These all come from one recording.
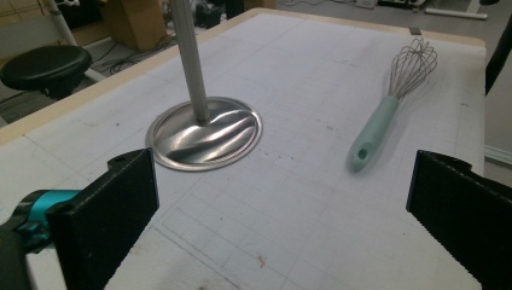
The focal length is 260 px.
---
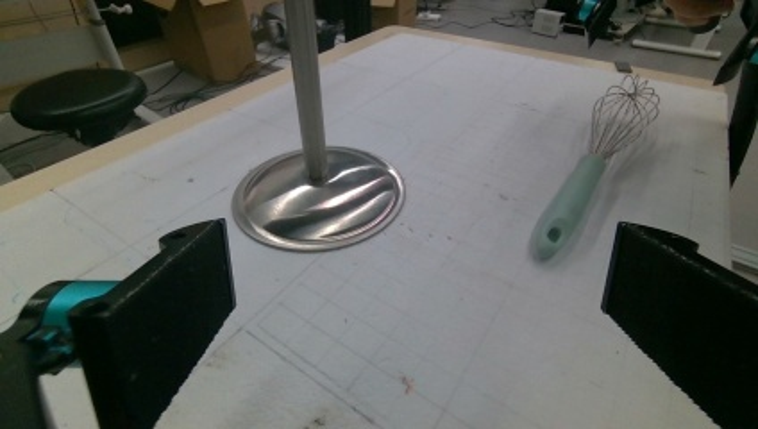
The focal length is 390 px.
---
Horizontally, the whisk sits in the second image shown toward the right.
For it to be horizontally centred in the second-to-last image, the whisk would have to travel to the left.
